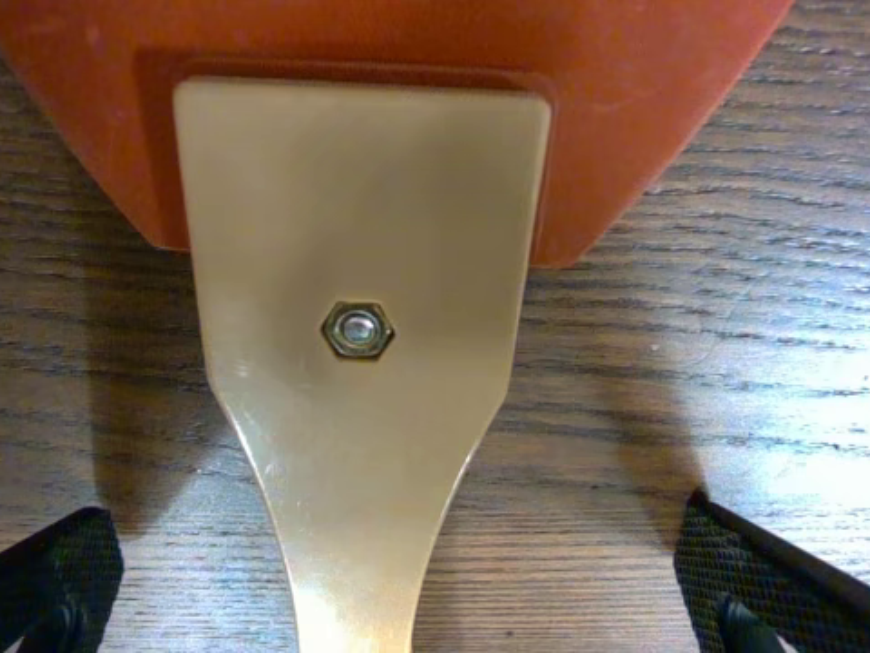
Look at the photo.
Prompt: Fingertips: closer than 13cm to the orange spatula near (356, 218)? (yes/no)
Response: yes

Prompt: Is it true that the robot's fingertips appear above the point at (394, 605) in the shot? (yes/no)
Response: yes

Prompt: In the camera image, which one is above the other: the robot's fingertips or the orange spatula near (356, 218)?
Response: the orange spatula near (356, 218)

